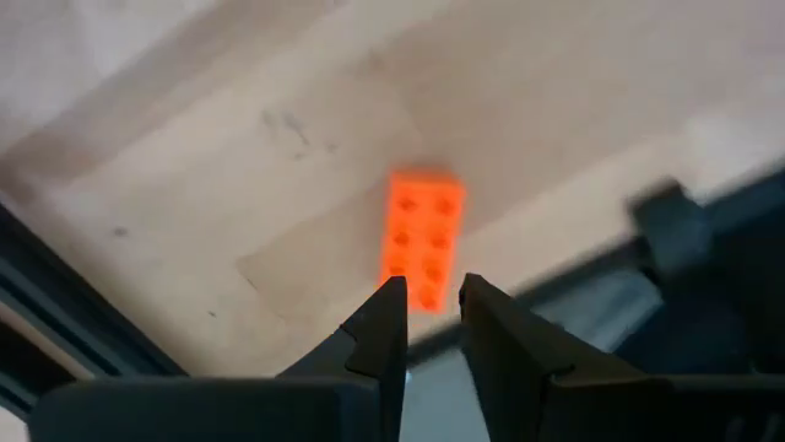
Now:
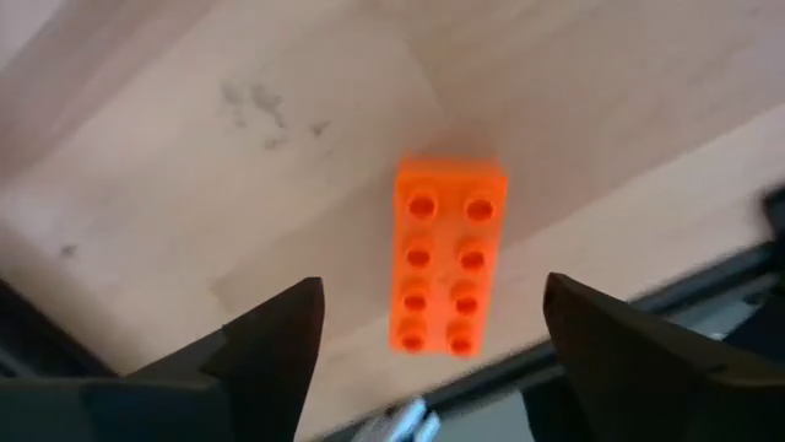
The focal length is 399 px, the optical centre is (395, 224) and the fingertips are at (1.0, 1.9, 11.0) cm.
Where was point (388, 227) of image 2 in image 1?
[380, 219]
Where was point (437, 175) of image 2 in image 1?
[418, 183]
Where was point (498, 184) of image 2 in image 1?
[459, 192]
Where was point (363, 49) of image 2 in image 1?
[368, 93]
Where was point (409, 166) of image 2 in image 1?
[398, 176]
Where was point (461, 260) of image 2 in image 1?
[432, 243]
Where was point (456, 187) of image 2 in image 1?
[431, 192]
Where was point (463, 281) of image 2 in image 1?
[432, 258]
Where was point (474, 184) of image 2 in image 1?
[443, 191]
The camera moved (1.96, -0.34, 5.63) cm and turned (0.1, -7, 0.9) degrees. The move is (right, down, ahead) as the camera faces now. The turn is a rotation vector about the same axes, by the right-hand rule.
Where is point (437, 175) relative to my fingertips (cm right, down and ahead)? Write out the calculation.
Same point in image 1: (418, 183)
Lens distortion: small
Corrected for the turn = (418, 183) rotated by (-0.1, 7, -0.9) degrees = (467, 182)
Shift in x = 467 - 437 = 30 px
Pixels from centre = 467 - 395 = 72 px
Depth = (focal length * move right - pixels from centre * move ahead) / shift = (399 * 1.96 - 72 * 5.63) / 30 = (782.04 - 405.36) / 30 = 376.68 / 30 = 12.6 cm
Right of the camera = (x - centre x) * depth / focal length = (437 - 395) * 12.6 / 399 = 1.3 cm
Down from the camera = (y - centre y) * depth / focal length = (175 - 224) * 12.6 / 399 = -1.5 cm
From the fingertips = (right, down, depth) - fingertips = (1.3, -1.5, 12.6) - (1.0, 1.9, 11.0) = (0.3, -3.4, 1.6) cm
Would the fingertips close on that exact spot? no
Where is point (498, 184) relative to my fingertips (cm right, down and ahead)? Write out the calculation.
Same point in image 1: (459, 192)
Lens distortion: small, but the parallax is too slight for a reliable depth
Depth by eye ≈ 12.6 cm
Right of the camera = (x - centre x) * depth / focal length = (498 - 395) * 12.6 / 399 = 3.3 cm
Down from the camera = (y - centre y) * depth / focal length = (184 - 224) * 12.6 / 399 = -1.3 cm
From the fingertips = (right, down, depth) - fingertips = (3.3, -1.3, 12.6) - (1.0, 1.9, 11.0) = (2.3, -3.2, 1.6) cm
Would the fingertips close on that exact spot? no
